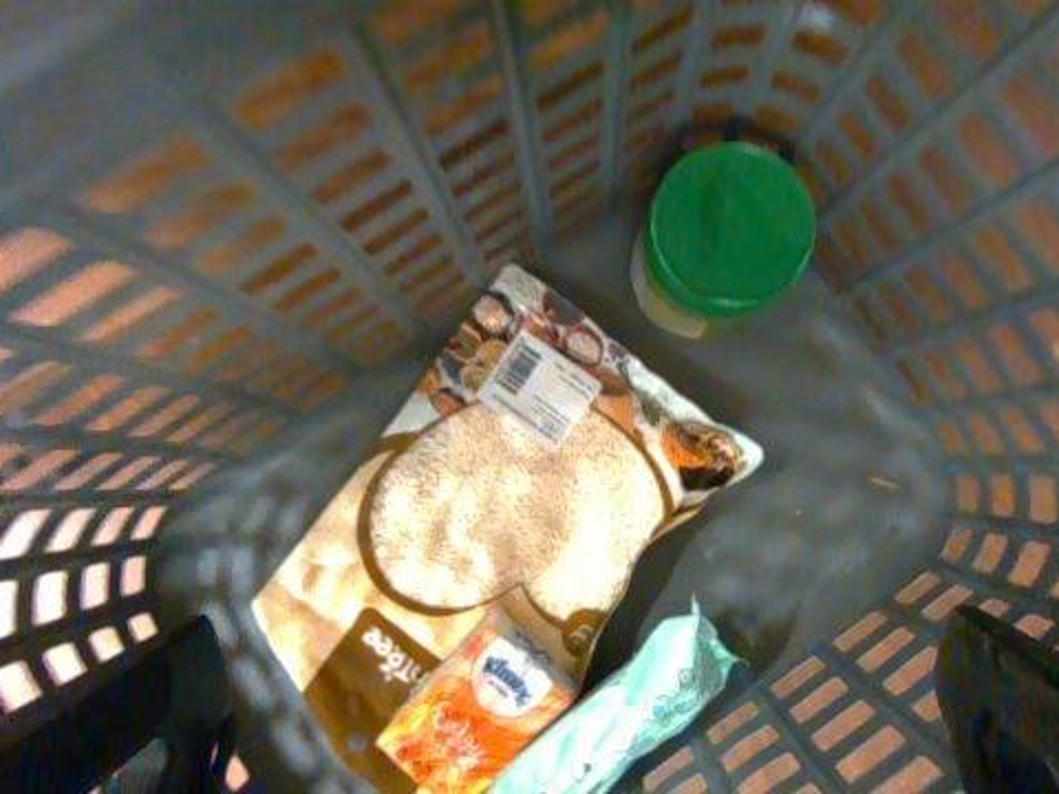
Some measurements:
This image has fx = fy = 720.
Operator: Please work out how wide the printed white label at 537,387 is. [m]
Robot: 0.048m.
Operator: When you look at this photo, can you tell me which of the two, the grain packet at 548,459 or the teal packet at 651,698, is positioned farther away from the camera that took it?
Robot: The grain packet.
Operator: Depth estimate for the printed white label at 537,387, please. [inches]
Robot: 13.5in.
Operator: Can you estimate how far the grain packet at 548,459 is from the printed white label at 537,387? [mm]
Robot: 35mm.
